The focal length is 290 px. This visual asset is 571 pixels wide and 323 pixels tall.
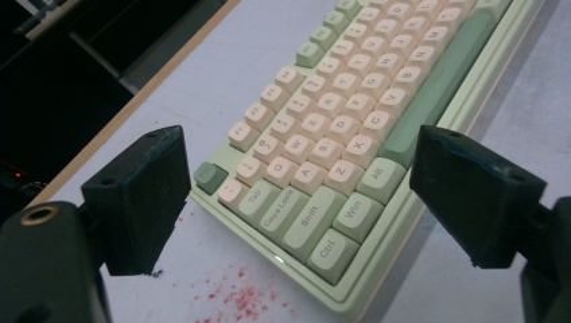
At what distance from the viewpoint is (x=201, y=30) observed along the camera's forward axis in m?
0.512

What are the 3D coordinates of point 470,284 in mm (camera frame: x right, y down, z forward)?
(84, 56, 132)

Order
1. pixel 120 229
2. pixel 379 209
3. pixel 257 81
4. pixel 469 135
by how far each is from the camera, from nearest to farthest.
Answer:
pixel 120 229
pixel 379 209
pixel 469 135
pixel 257 81

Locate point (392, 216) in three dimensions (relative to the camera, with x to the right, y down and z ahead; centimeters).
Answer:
(5.2, 2.6, 14.3)

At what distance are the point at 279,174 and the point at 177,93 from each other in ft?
0.853

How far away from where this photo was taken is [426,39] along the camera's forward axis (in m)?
0.190

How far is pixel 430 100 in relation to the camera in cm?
16.3

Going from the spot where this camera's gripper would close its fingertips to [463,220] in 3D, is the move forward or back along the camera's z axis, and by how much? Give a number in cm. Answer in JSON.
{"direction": "back", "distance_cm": 2.8}

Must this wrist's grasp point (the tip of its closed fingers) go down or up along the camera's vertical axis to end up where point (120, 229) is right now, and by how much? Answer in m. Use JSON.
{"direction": "down", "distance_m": 0.021}

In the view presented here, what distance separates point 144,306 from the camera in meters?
0.206

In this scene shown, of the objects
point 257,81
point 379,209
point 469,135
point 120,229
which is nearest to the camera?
point 120,229

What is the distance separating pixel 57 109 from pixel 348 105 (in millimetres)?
1712

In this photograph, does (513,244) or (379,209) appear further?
(379,209)

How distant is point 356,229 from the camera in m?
0.141

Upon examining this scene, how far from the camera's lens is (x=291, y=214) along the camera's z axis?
161 mm

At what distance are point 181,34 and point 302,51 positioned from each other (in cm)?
167.1

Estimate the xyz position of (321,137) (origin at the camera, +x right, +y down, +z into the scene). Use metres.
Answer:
(0.022, -0.015, 0.187)

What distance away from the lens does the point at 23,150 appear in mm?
1444

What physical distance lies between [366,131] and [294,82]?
2.99 inches

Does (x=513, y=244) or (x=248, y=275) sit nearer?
(x=513, y=244)

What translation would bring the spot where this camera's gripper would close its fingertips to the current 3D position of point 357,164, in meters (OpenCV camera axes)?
(0.035, 0.006, 0.056)

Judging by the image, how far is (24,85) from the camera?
131.5 cm

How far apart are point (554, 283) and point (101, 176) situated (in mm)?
100

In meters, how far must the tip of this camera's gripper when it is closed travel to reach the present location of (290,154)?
0.077

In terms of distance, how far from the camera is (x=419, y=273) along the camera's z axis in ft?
0.470

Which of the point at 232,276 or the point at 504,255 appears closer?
the point at 504,255

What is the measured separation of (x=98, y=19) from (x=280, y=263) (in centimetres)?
164.0
